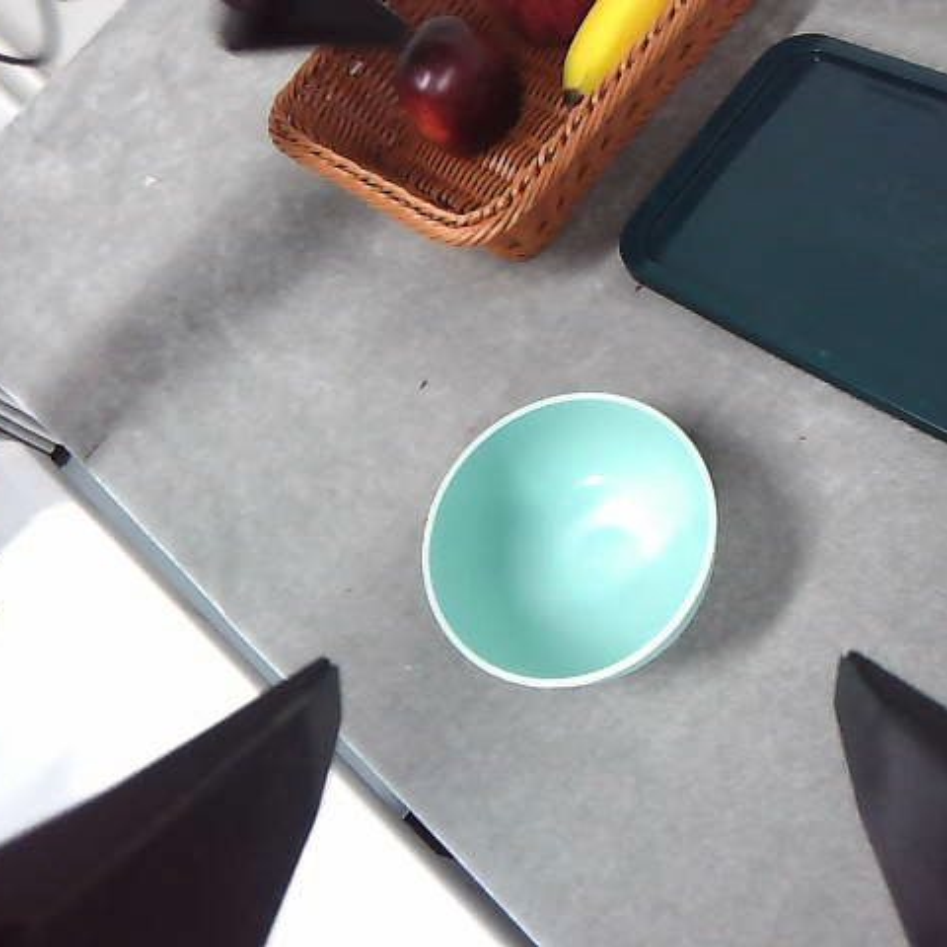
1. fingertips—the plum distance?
The plum is 41 cm away.
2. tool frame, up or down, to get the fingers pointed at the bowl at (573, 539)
In the gripper frame, the vertical direction toward the bowl at (573, 539) is down.
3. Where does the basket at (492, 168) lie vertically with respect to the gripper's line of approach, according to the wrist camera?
Estimate: 5 cm up.
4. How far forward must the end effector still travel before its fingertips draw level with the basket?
About 42 cm, forward only.
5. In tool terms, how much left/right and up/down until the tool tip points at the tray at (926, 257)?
Needs 15 cm right and 2 cm up to point at the tray.
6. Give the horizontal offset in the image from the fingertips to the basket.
5 cm left.
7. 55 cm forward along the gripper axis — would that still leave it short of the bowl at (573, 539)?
no
